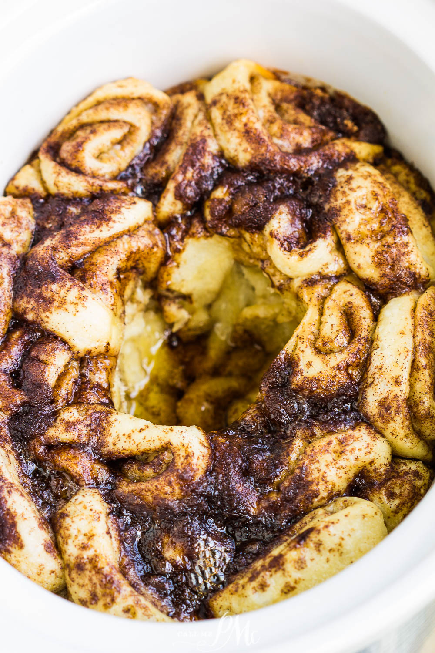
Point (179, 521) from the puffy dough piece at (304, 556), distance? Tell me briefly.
About 5.2 cm, straight-line.
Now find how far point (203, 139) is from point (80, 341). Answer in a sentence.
They're about 10.7 cm apart.
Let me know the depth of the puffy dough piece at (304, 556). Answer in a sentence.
The camera is 32.4 cm from the puffy dough piece at (304, 556).
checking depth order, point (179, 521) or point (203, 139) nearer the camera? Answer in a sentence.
Point (179, 521) is the nearer one.
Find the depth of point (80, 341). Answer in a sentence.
The camera is 37.5 cm from point (80, 341).
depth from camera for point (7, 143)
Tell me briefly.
40.7 cm or so.
